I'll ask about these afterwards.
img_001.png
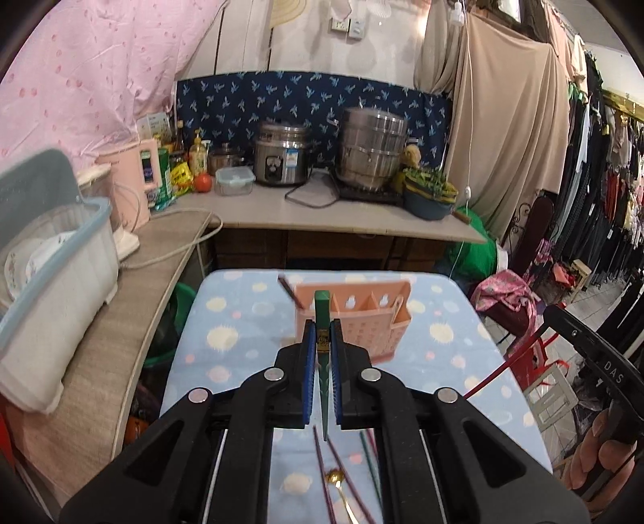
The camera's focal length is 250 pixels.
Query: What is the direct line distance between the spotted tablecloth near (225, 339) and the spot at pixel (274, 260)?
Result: ~56.4 centimetres
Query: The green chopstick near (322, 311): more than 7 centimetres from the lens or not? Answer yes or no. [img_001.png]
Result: Yes
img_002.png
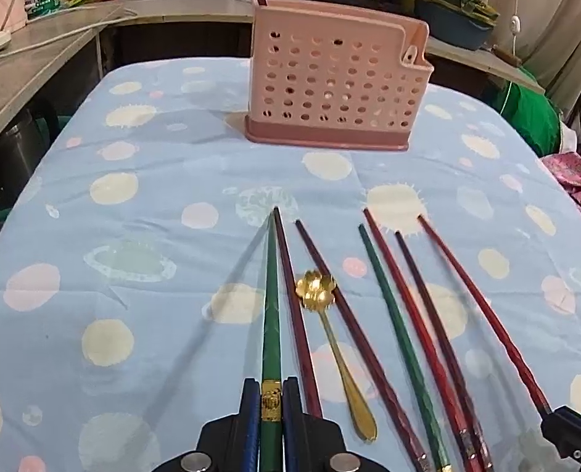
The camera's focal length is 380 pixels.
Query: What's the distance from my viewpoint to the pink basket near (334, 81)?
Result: ~35.2 centimetres
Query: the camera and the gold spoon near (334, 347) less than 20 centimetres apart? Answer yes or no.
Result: No
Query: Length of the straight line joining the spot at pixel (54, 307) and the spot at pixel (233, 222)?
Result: ~15.3 centimetres
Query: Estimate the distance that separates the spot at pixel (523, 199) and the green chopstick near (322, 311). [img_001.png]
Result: ~166.3 centimetres
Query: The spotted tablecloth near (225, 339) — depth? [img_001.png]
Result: ~42.8 centimetres
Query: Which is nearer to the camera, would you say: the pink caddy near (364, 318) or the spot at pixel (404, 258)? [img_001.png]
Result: The pink caddy near (364, 318)
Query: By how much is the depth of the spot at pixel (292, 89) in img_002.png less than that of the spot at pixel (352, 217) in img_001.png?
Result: 49.0 centimetres
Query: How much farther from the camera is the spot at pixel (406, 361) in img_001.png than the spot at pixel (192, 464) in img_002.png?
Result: 36.0 centimetres
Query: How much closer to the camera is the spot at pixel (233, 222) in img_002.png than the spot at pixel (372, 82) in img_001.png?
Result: 68.0 centimetres
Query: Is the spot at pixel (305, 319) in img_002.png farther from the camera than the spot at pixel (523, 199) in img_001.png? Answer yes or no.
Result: No
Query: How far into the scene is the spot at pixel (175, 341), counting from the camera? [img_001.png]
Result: ~64.7 centimetres
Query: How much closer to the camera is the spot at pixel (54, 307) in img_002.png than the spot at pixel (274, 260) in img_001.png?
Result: 74.8 centimetres
